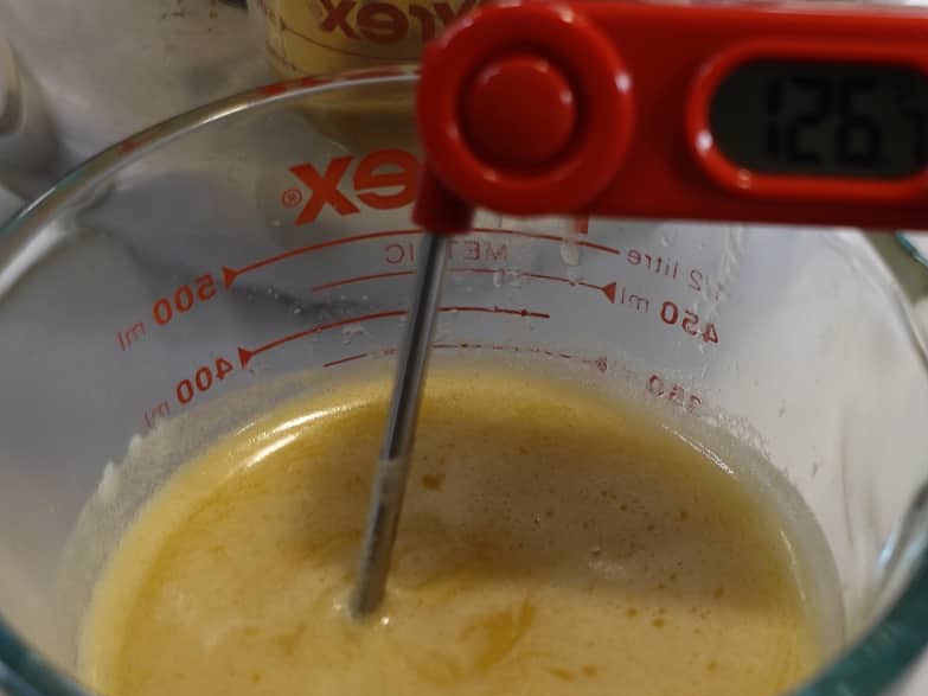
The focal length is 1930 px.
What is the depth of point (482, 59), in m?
0.217
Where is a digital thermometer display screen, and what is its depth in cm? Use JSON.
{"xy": [830, 120], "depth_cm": 21.8}
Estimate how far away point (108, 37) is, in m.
0.342
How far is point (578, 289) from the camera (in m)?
0.312
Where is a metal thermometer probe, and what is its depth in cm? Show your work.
Pixel: (398, 429)
Edges: (362, 617), (439, 235)
Apparent size = √((439 - 362)² + (617 - 235)²) = 390 px
Real size ≈ 5.2 cm
Depth = focal length · real size / apparent size = 1930 · 5.2 / 390 = 25.7 cm
